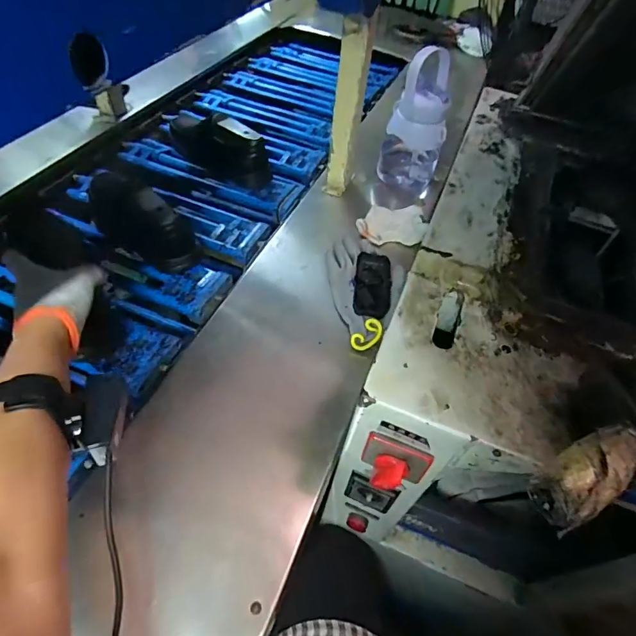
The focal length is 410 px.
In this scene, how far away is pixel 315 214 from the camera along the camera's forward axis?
0.765 m

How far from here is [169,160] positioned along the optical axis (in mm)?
848

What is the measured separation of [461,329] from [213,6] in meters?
0.348

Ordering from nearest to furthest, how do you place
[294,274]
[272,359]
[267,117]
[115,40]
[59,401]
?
[115,40], [59,401], [272,359], [294,274], [267,117]

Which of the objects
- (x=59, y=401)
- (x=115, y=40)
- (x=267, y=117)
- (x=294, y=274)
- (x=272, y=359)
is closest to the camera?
(x=115, y=40)

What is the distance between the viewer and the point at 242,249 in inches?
27.57

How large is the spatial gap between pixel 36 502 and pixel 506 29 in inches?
74.53

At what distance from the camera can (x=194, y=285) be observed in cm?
64.8

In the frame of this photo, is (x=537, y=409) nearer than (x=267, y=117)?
Yes

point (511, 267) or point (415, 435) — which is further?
point (511, 267)

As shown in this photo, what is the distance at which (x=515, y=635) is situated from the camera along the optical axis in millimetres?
670

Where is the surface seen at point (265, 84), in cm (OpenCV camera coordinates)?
(-14.3, -64.0, 113.9)

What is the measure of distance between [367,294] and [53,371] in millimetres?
388

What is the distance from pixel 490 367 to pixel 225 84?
42.40 inches

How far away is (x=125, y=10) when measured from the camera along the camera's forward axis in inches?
10.35

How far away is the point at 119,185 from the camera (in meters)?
0.851

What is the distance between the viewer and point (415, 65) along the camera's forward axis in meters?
0.669

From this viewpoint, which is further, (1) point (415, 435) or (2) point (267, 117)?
(2) point (267, 117)

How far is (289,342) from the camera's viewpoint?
569mm

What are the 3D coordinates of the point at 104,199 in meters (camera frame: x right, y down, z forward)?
(-0.426, -0.236, 0.827)

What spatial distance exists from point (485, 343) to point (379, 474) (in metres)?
0.157

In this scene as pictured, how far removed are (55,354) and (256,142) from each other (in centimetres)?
55.5

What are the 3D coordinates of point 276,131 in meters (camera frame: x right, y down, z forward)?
(-0.099, -0.439, 0.977)
